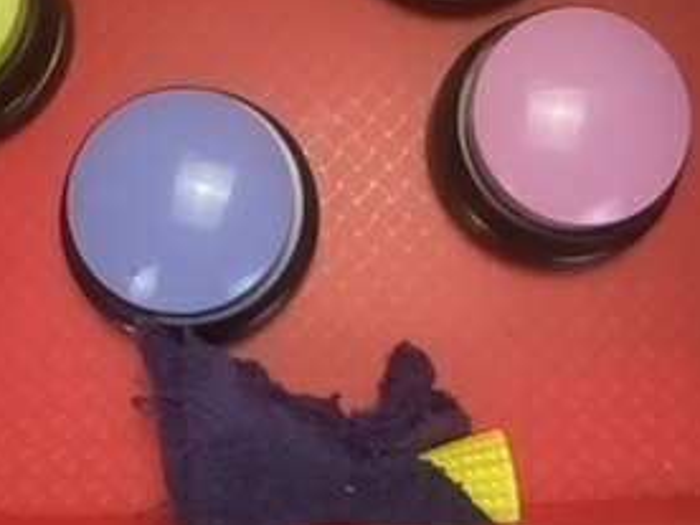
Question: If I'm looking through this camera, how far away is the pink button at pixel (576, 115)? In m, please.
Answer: 0.257 m or so.

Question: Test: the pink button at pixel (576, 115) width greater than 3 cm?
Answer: yes

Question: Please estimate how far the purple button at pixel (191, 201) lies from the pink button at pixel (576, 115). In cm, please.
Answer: Estimated: 12.3 cm.

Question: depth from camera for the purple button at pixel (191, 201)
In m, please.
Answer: Looks like 0.258 m.

